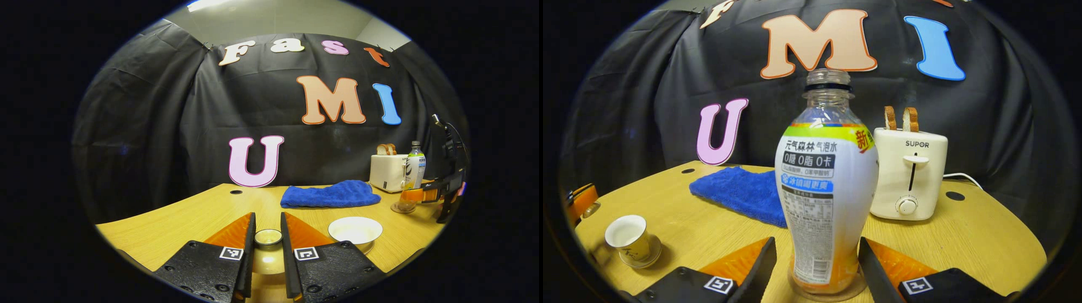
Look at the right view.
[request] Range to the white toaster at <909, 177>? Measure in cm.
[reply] 22.8 cm
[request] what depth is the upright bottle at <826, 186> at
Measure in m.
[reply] 0.080 m
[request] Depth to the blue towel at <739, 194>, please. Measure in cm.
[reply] 32.0 cm
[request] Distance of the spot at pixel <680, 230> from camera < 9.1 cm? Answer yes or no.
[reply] no
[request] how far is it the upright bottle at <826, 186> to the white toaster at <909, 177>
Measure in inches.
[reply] 8.0 in
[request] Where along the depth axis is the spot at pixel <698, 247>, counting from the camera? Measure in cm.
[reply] 17.9 cm
